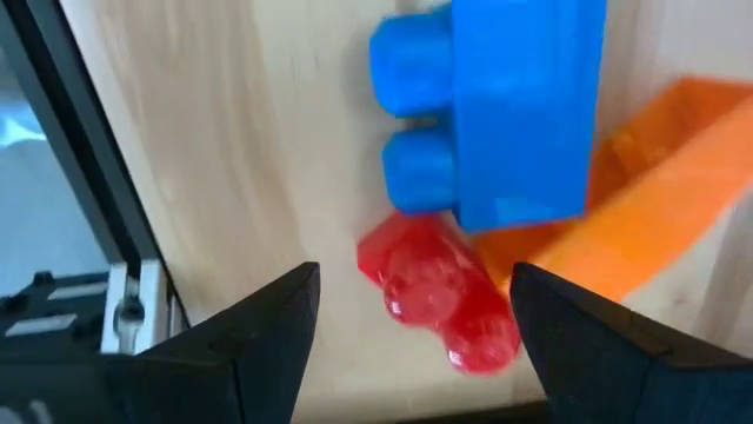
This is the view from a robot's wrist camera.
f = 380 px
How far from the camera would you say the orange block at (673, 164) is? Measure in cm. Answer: 11.5 centimetres
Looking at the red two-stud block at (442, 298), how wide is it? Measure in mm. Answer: 31 millimetres
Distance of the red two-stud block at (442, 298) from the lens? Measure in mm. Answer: 120 millimetres
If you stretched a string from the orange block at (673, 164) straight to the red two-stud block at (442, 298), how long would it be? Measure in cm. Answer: 8.2 centimetres
